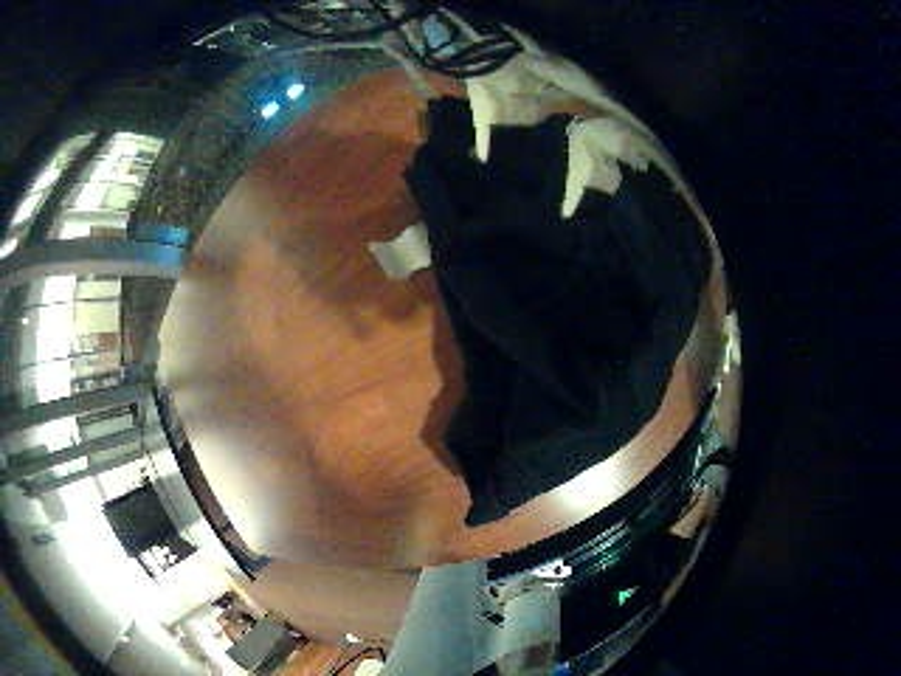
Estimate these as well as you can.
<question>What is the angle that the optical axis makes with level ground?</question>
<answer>88°</answer>
